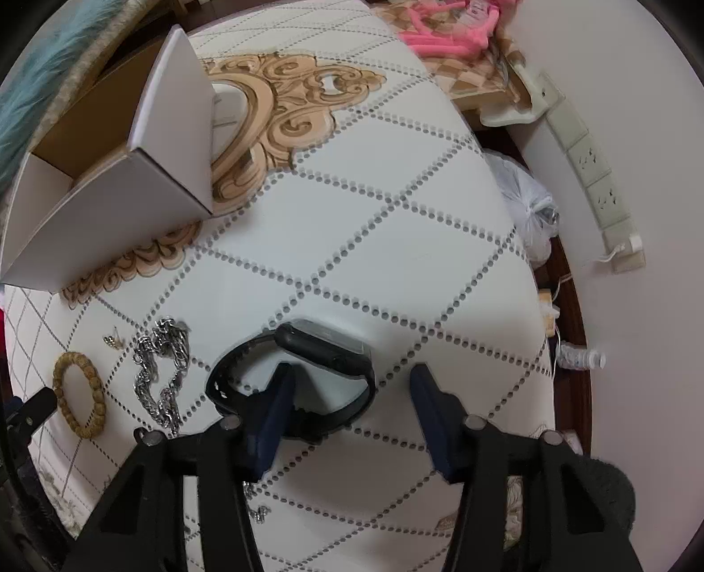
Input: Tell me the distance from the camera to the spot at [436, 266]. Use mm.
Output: I'd estimate 134 mm.
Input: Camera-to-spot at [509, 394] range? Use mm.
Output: About 123 mm from the camera.
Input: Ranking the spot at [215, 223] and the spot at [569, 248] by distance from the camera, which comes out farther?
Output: Farther: the spot at [569, 248]
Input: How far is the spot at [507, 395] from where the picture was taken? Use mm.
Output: The spot at [507, 395] sits about 122 mm away.
